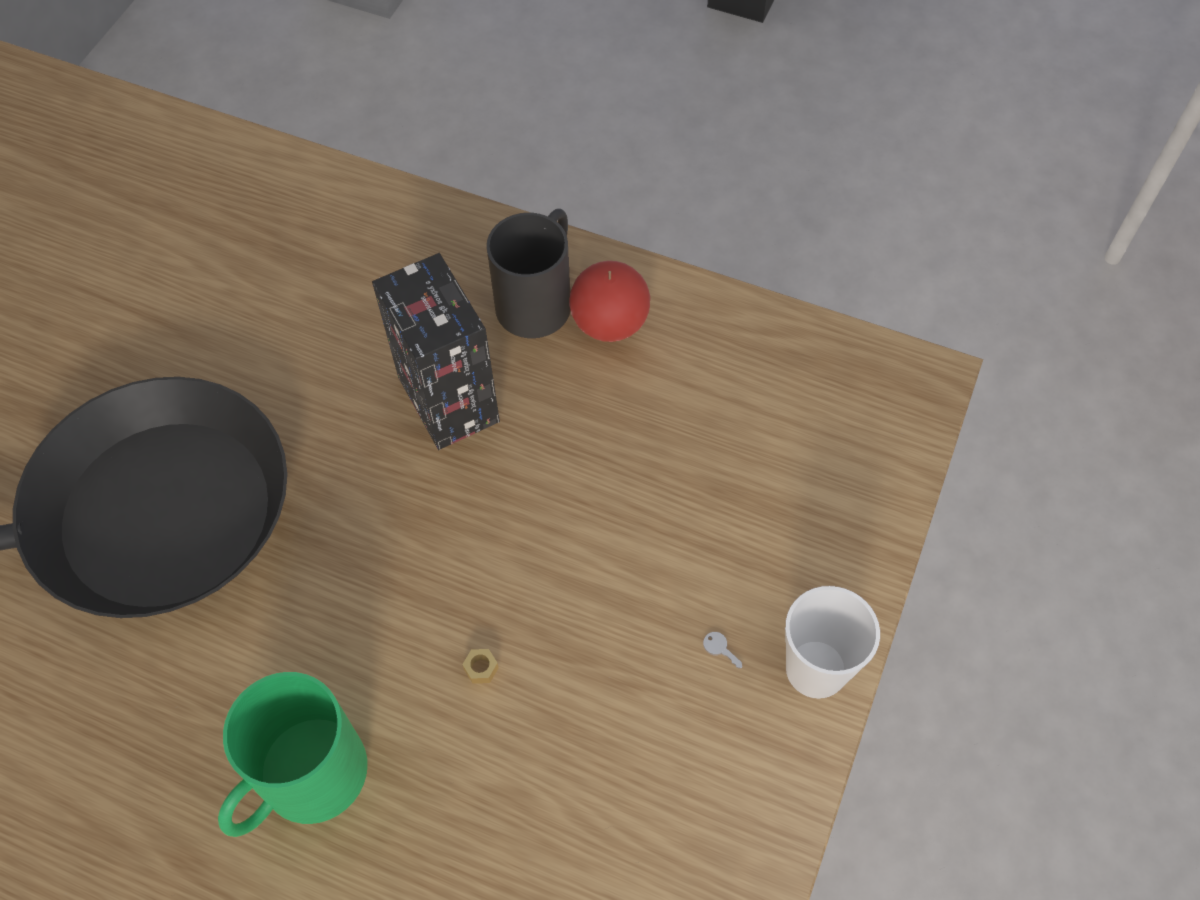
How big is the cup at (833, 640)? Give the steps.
Real size ≈ 8.9 cm
Edges: (833, 586), (833, 694)
Size in the image = 694 - 586 = 108 px
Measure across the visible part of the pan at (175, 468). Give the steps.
Real size ≈ 23.8 cm
Edges: (58, 599), (241, 395)
Size in the image = √((241 - 58)² + (599 - 395)²) = 274 px
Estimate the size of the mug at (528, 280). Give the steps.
Real size ≈ 12.0 cm
Edges: (526, 212), (530, 337)
Size in the image = √((530 - 526)² + (337 - 212)²) = 125 px
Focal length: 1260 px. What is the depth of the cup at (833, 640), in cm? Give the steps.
Depth = focal length × real size / size in the image = 1260 × 8.9 / 108 = 103.8 cm
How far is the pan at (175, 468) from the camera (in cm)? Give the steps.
Depth = focal length × real size / size in the image = 1260 × 23.8 / 274 = 109.4 cm
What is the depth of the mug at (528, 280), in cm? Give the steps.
Depth = focal length × real size / size in the image = 1260 × 12.0 / 125 = 121.0 cm
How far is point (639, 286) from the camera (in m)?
1.20
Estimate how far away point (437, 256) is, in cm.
109.8
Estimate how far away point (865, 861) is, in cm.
176.7
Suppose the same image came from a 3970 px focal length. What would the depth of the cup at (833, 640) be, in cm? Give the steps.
Depth = focal length × real size / size in the image = 3970 × 8.9 / 108 = 327.2 cm
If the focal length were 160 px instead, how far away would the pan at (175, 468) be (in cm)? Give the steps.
Depth = focal length × real size / size in the image = 160 × 23.8 / 274 = 13.9 cm
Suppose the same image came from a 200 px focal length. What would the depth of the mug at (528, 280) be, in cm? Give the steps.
Depth = focal length × real size / size in the image = 200 × 12.0 / 125 = 19.2 cm
